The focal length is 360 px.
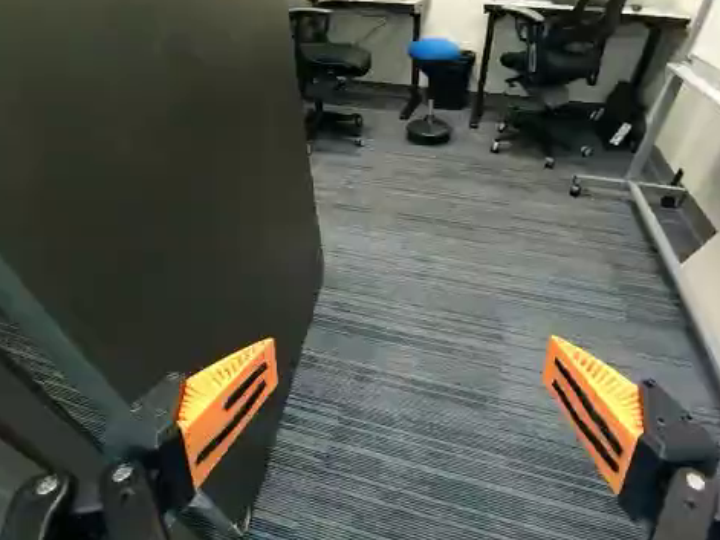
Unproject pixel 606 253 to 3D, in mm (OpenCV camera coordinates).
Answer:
(1104, -78, 1519)

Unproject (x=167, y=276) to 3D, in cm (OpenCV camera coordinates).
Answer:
(-26.2, 0.7, 53.2)

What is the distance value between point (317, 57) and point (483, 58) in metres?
1.388

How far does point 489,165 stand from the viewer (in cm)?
218.2

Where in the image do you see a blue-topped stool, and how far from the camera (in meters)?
[436, 49], 2.090 meters

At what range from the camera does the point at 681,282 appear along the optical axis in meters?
1.246

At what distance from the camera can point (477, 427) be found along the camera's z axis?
1.002 meters

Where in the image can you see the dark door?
(129, 112)

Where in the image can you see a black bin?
(451,83)

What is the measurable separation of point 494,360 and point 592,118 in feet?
8.459

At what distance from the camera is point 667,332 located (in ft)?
3.886

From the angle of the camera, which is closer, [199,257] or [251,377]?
[251,377]

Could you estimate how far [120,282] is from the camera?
458mm

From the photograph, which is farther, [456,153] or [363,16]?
[363,16]

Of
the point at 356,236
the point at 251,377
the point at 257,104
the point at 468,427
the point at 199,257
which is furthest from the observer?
the point at 356,236

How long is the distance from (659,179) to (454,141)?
1.281 metres

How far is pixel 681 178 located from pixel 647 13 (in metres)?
1.117

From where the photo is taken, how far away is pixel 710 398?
3.292 feet

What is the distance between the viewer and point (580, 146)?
2.368 metres

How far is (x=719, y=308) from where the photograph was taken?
3.629ft
